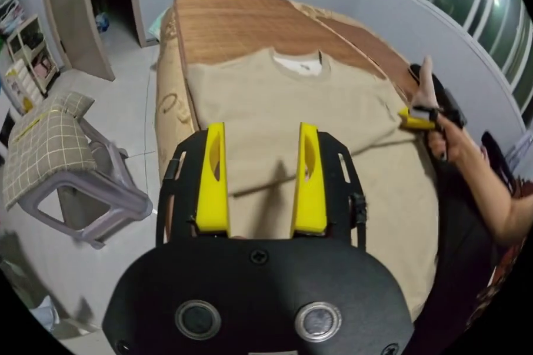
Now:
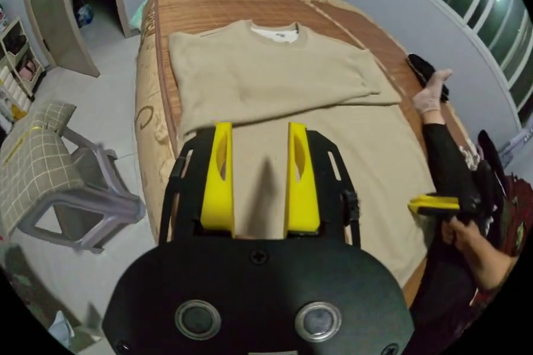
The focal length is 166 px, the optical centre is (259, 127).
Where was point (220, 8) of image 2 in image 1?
[235, 20]
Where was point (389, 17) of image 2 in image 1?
[392, 31]
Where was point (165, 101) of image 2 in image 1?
[188, 90]
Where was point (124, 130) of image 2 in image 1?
[136, 132]
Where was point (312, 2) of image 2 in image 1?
[318, 18]
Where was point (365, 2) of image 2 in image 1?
[369, 17]
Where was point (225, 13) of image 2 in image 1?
[239, 25]
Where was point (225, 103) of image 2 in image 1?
[241, 93]
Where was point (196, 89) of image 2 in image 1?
[217, 81]
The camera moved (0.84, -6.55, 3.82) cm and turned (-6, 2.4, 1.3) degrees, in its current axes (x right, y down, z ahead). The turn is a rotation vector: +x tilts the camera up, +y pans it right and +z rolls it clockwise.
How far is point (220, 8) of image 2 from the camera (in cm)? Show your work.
In image 1: (235, 20)
Lens distortion: too large to triangulate
Depth ≈ 56.2 cm
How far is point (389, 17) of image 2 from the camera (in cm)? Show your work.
In image 1: (392, 31)
Lens distortion: too large to triangulate
Depth ≈ 157.3 cm
